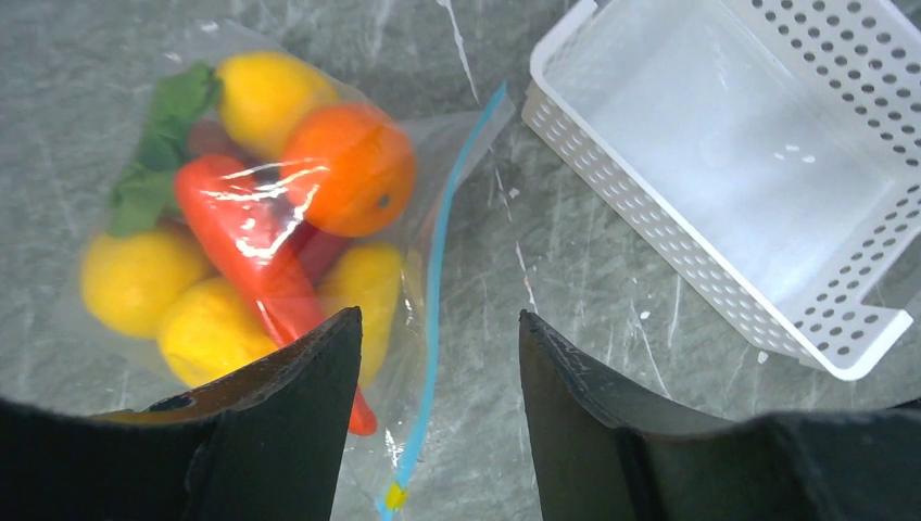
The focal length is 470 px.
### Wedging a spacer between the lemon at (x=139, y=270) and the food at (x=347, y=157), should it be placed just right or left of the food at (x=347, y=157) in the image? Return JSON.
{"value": "left"}

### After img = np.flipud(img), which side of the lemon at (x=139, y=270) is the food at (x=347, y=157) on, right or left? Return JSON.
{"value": "right"}

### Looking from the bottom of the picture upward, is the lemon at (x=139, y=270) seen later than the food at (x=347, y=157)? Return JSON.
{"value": "no"}

